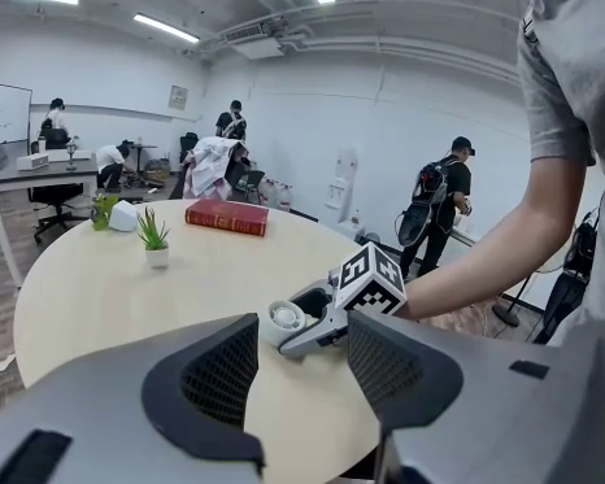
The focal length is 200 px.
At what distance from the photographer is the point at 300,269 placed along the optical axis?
1.766 ft

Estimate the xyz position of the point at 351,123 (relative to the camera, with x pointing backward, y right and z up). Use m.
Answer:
(-2.640, 0.765, 1.810)

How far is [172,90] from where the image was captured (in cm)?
330.7

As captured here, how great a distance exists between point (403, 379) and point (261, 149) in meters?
4.035

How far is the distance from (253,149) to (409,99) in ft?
9.731

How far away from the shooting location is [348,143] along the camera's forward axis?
2740 millimetres

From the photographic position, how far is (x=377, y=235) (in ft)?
9.413

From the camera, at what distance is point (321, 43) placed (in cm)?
202.1

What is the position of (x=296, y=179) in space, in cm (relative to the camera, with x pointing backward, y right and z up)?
(-331.4, -10.3, 109.4)

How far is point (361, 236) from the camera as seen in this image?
2895 millimetres

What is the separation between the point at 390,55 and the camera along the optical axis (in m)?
2.047

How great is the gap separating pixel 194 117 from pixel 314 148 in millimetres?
3722

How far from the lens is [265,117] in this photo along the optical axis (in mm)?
3322

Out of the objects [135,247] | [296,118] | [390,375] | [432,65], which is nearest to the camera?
[390,375]

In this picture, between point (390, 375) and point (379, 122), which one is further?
point (379, 122)

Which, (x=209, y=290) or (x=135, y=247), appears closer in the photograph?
(x=209, y=290)

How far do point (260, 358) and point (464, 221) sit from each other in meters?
3.030

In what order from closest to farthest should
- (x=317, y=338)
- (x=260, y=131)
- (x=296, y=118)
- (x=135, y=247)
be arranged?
(x=317, y=338) → (x=135, y=247) → (x=296, y=118) → (x=260, y=131)

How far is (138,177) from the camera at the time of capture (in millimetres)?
3110

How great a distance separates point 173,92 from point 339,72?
3.959 m

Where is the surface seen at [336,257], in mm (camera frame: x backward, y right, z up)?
(-651, 114, -53)

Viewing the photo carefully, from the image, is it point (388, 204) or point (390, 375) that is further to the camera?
point (388, 204)

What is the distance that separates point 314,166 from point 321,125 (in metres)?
0.712
